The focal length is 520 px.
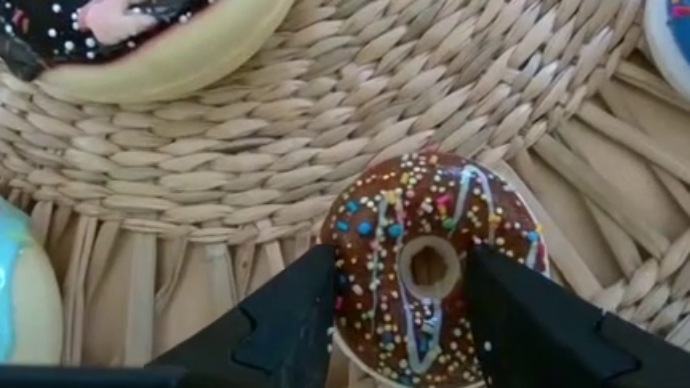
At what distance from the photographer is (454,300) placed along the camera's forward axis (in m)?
0.100

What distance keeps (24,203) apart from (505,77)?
0.140 meters

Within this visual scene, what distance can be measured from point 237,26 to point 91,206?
0.220ft

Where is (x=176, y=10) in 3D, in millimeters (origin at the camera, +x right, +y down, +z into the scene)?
(-38, -41, 114)

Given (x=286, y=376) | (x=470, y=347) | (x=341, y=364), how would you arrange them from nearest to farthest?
(x=286, y=376), (x=470, y=347), (x=341, y=364)

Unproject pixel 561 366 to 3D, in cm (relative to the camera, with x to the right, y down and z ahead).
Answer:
(2.6, 2.1, 6.3)

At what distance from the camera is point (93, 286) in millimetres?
138

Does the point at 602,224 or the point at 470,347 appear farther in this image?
the point at 602,224

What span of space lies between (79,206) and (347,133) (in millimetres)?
78

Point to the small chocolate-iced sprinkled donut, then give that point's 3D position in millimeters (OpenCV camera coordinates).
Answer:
(432, 270), at (17, 15, 103)

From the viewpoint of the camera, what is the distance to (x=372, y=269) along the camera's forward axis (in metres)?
0.102

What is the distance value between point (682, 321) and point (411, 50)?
99 millimetres

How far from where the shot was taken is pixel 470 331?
0.095 meters

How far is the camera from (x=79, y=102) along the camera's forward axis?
0.146m

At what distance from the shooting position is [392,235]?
10.3 cm

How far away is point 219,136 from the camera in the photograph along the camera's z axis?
5.65 inches

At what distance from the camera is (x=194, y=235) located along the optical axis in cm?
14.1

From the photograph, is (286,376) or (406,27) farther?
(406,27)
